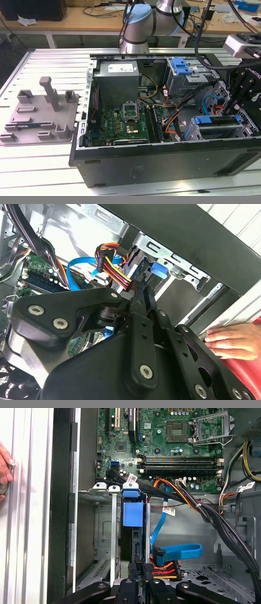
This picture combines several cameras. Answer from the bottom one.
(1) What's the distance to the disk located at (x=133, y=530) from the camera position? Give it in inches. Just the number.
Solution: 7.2
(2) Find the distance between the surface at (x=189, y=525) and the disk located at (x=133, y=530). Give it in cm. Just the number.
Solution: 19.2
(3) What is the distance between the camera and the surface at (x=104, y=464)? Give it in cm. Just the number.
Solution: 33.0
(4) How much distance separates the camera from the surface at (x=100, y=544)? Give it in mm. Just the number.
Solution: 337
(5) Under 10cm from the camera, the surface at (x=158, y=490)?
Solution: no
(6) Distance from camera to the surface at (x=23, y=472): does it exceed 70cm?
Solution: no
